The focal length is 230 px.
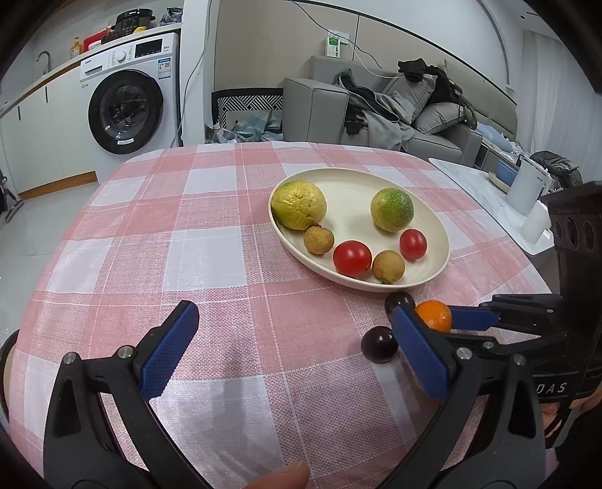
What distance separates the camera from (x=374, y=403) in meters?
0.11

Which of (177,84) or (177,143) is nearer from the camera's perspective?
(177,84)

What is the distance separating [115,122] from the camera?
0.92 meters

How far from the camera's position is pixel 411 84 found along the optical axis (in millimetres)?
1121

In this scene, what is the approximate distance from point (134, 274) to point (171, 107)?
113.6 cm

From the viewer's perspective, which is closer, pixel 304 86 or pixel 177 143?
pixel 304 86

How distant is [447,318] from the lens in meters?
0.12

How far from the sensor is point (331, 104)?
36.33 inches

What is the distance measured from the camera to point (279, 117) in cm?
158.4

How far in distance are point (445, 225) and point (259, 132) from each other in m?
1.46

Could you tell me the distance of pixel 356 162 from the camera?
398 millimetres

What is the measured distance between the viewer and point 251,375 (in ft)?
0.41

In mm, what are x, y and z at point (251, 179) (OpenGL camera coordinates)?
(-58, 77, -309)

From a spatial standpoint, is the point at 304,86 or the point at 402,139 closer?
the point at 304,86

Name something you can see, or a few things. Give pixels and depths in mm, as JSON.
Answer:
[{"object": "washing machine", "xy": [128, 102], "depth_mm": 934}, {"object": "white side table", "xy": [489, 195], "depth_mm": 655}, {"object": "plums", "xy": [379, 344], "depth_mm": 128}, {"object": "pink checked cloth", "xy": [188, 244], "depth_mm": 204}, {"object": "grey sofa", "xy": [313, 111], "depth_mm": 945}, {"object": "held orange", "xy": [434, 315], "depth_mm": 124}]

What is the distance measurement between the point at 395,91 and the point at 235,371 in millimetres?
1594

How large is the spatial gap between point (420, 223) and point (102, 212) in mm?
406

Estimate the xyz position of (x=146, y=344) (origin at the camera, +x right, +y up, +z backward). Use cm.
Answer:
(-5.7, -4.2, -6.8)
